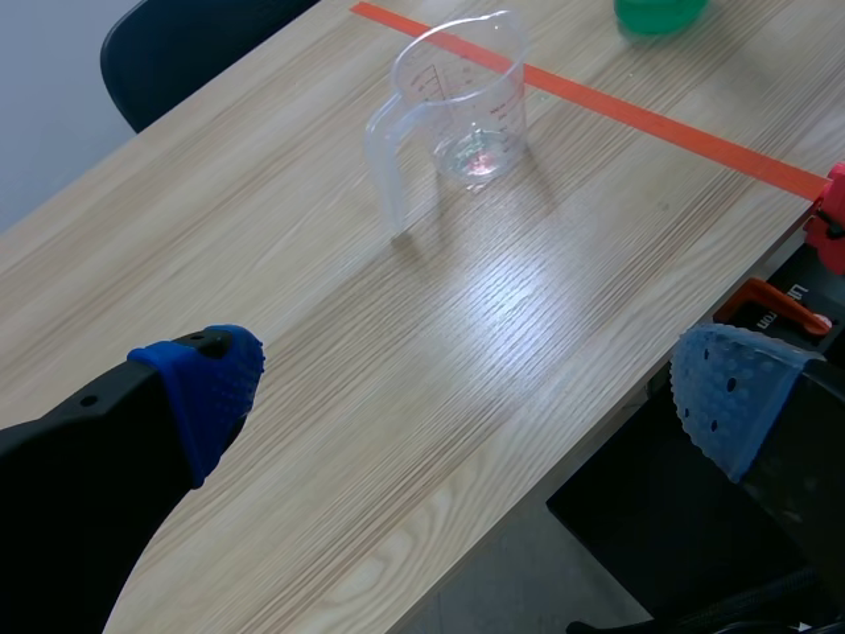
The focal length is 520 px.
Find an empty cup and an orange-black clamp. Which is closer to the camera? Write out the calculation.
Empty cup: at (464, 114), depth ≈ 33.3 cm
Orange-black clamp: at (779, 311), depth ≈ 48.4 cm
Depths: 33.3 < 48.4
Closer: empty cup
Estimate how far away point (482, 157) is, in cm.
37.6
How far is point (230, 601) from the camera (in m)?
0.286
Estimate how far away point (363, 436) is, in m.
0.316
